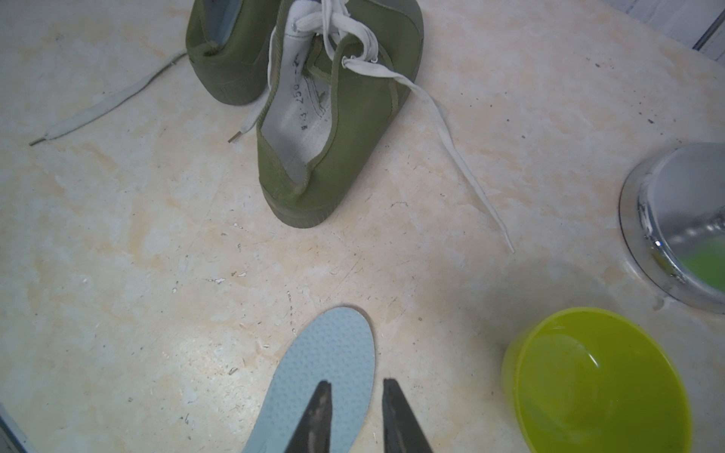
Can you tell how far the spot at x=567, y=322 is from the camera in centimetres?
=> about 19.8 cm
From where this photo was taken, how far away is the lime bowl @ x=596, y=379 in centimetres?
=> about 20.5 cm
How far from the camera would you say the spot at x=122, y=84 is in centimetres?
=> about 28.6 cm
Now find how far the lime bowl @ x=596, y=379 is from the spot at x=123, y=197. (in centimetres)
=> about 45.7 cm
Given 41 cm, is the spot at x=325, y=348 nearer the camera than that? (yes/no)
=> yes
